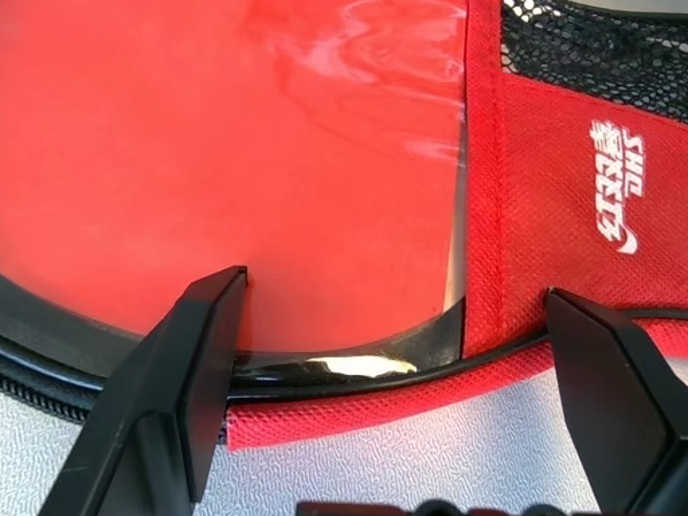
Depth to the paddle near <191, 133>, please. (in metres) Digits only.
0.135
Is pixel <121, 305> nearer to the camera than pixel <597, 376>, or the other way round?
pixel <597, 376>
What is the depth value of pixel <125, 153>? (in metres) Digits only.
0.131
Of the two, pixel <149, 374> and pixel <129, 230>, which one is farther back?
pixel <129, 230>
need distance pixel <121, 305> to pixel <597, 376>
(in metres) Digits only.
0.099
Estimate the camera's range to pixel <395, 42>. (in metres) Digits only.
0.155
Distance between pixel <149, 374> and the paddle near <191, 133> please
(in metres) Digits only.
0.074
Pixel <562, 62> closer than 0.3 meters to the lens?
yes
